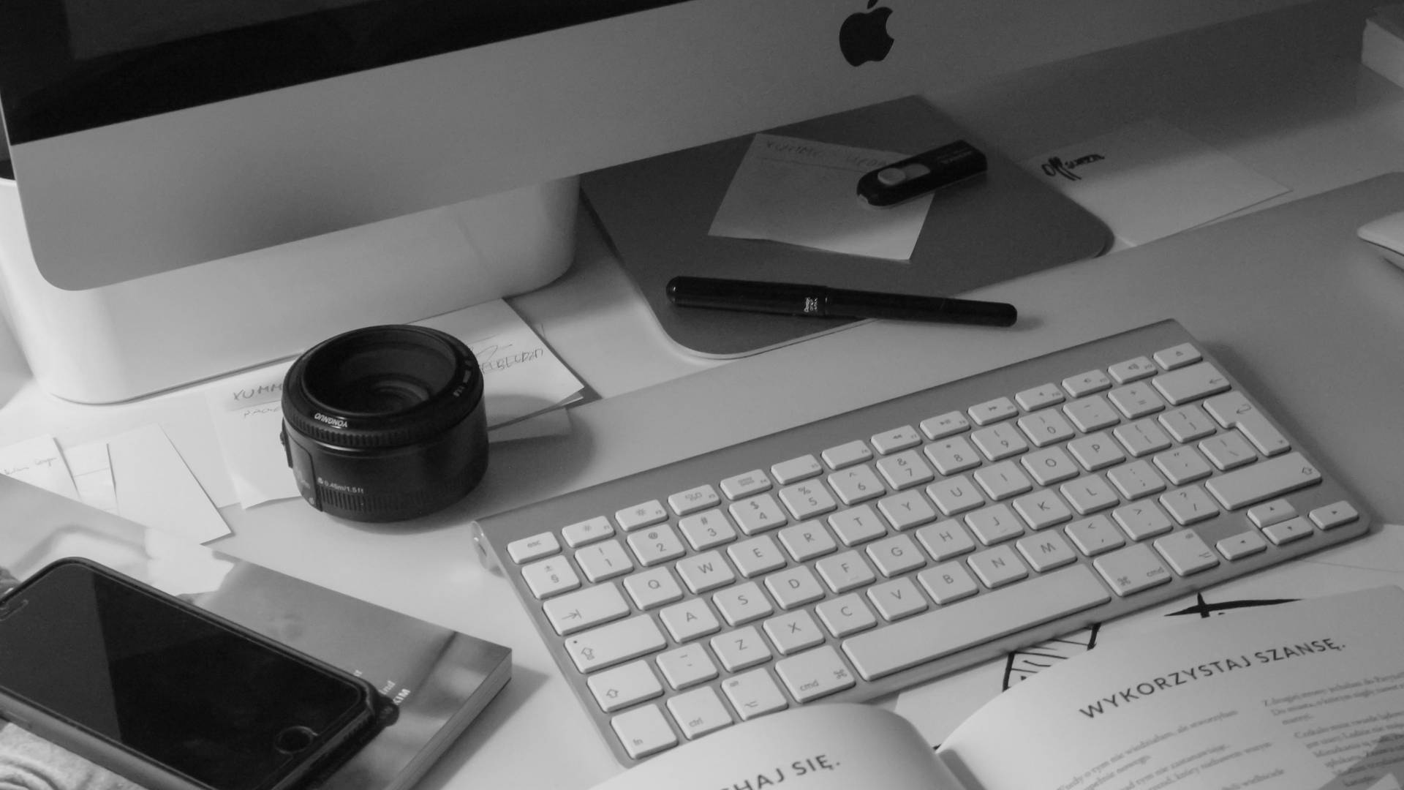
Actual length of the apple wireless keyboard, please.
Probably 10.4 inches.
Actual length of the black pen, please.
Probably 5.4 inches.
Actual length of the lens focus ring, please.
Probably 2.7 inches.
Actual length of the space bar key located at column 976, row 622, please.
Probably 3.3 inches.
